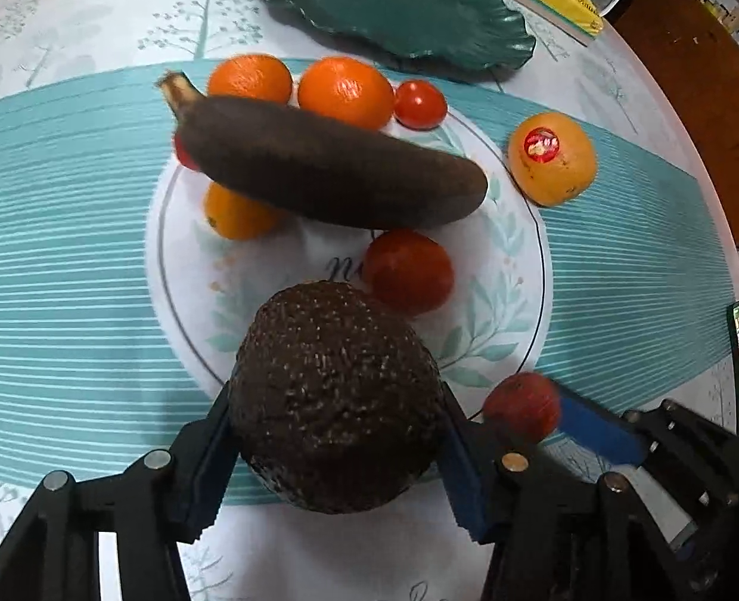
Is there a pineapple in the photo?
No, there isn't one.
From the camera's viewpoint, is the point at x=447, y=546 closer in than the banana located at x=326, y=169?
no
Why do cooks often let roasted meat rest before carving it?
Resting helps the meat keep more of its juices when it is cut.
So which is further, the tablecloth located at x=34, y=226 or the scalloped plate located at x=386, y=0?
the scalloped plate
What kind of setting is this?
A table covered with a patterned cloth.
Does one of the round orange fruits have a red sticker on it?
Yes, one of them has a red sticker.
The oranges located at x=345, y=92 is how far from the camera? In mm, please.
139mm
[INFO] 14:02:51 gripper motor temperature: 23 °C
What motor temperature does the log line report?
The log line reports a gripper motor temperature of 23 °C.
